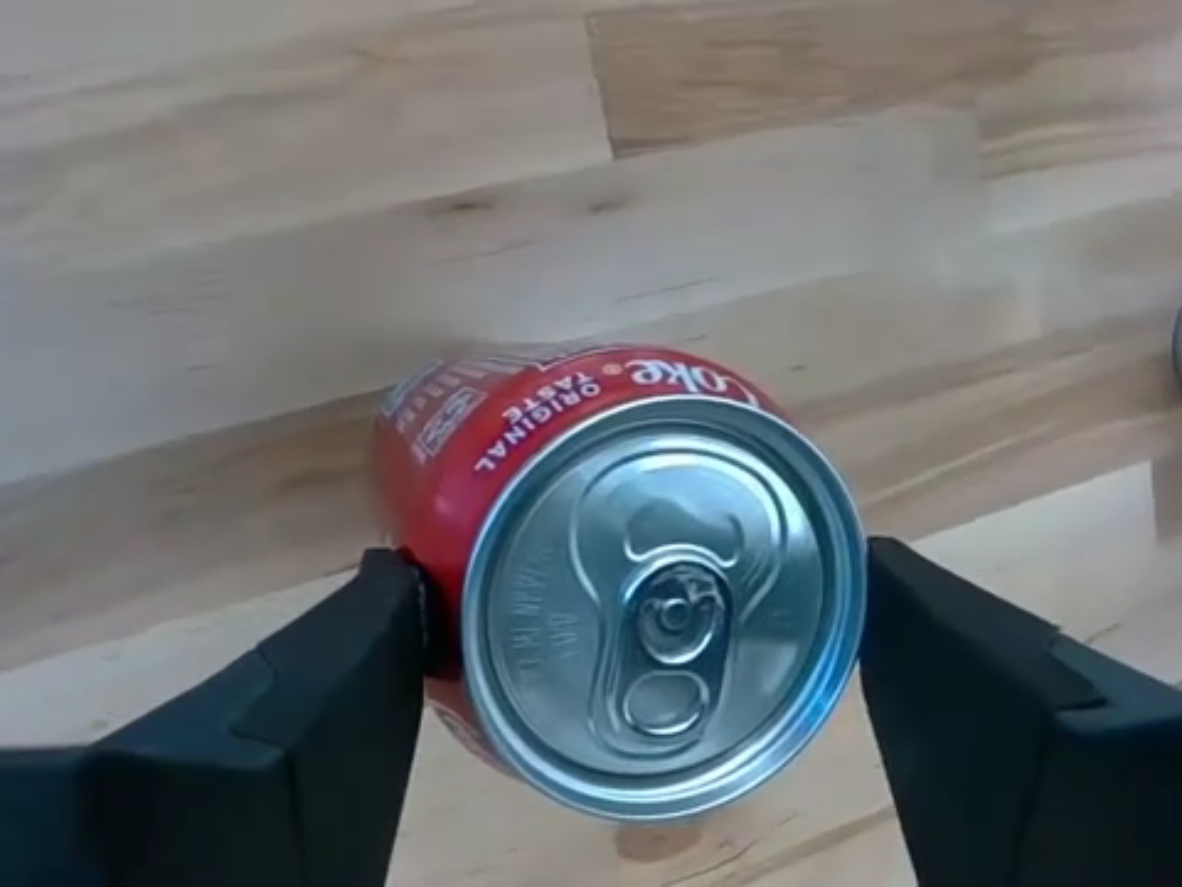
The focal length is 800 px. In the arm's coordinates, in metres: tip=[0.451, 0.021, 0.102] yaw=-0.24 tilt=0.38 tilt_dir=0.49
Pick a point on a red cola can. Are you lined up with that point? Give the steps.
Red cola can: pixel (614, 592)
Where the gripper would land: (620, 589)
Error right in the image ≈ -0.005 m
Error up in the image ≈ 0.003 m
Image right, in the arm's axes = (cos(yaw), sin(yaw)) = (cos(-0.24), sin(-0.24)) = (0.971, -0.238)
Image up, in the arm's axes = (-sin(yaw), cos(yaw)) = (0.238, 0.971)
Move = error right · image right + error up · image up = -0.005 · (0.971, -0.238) + 0.003 · (0.238, 0.971) = (-0.004, 0.004) m
Target = tip + move = (0.451, 0.021) + (-0.004, 0.004) = (0.447, 0.025) m
Length of the move = √((-0.004)² + 0.004²) = 0.006 m
Lined up (within 0.02 m)? 0.006 < 0.02, so yes
